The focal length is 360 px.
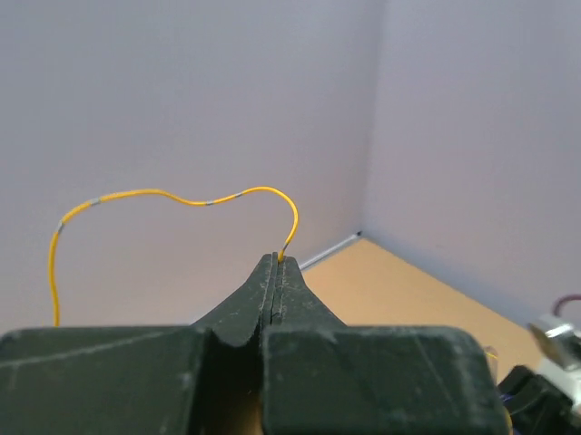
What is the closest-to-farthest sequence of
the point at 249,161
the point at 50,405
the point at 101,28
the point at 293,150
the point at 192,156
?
1. the point at 50,405
2. the point at 101,28
3. the point at 192,156
4. the point at 249,161
5. the point at 293,150

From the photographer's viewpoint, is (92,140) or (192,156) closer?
(92,140)

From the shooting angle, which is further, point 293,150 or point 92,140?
point 293,150

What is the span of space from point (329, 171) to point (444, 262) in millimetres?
398

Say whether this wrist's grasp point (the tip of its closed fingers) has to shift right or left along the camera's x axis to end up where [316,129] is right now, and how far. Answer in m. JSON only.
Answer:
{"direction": "right", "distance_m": 0.061}

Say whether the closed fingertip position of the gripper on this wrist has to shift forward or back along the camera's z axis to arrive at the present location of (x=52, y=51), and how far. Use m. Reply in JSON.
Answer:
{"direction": "forward", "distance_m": 0.312}

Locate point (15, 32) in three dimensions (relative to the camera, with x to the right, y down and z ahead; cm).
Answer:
(-34.0, -23.4, 43.2)

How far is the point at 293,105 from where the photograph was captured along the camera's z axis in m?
0.764

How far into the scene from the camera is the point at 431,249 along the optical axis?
98.1cm

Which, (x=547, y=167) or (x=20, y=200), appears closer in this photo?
(x=20, y=200)

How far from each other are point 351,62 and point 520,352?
746mm

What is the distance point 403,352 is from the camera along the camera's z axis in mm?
33

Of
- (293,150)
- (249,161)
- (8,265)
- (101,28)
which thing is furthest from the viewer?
(293,150)

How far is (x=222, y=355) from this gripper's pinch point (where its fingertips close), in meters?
0.106

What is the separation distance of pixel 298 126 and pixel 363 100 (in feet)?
0.717

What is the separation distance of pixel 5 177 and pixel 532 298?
1034mm

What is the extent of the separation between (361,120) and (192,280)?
0.586m

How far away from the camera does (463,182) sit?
838 mm

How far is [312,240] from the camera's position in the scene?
3.346 ft

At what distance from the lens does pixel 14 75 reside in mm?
448

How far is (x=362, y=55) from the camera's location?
832mm

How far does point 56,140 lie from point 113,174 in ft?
0.317

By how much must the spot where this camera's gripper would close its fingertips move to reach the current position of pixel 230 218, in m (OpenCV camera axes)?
(-0.133, -0.025, 0.637)

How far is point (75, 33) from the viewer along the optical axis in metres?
0.469

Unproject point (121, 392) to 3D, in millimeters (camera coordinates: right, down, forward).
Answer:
(-15, 15, 31)

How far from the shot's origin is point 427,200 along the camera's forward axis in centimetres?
93.5

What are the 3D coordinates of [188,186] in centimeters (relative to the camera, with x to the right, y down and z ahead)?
(-20.2, -7.0, 68.4)
